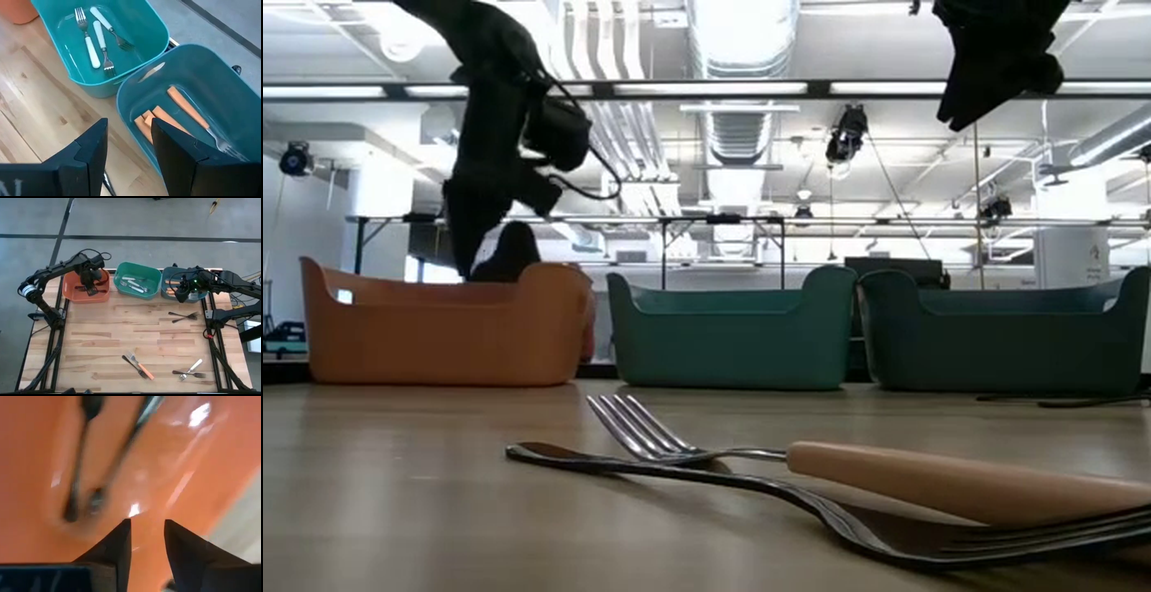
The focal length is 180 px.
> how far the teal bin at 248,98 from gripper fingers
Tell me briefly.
Looks like 24.9cm.
